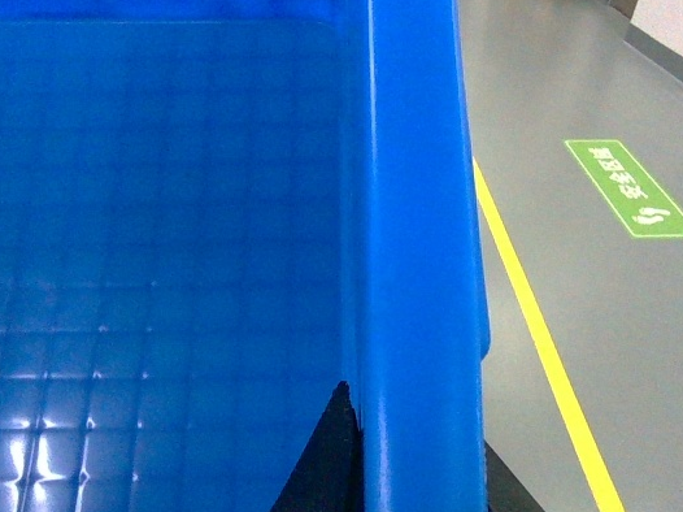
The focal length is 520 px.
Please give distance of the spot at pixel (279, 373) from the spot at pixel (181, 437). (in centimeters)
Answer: 4.8 centimeters.
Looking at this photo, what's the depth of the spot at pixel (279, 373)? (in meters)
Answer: 0.221 meters.
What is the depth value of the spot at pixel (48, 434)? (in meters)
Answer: 0.215 meters.
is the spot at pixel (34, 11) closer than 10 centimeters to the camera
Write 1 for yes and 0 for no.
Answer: 0
